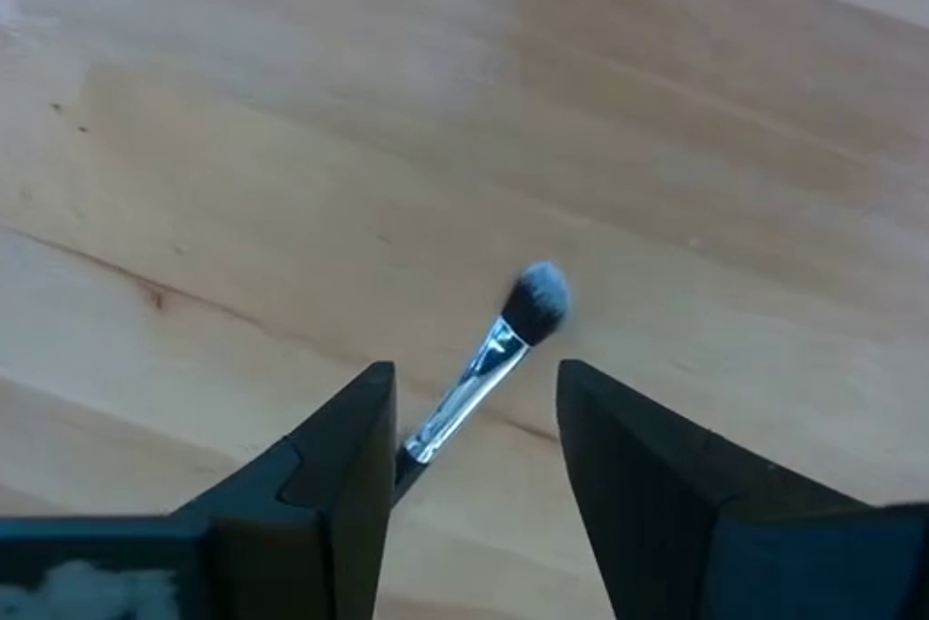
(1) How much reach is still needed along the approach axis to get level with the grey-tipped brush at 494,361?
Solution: Around 1.7 cm
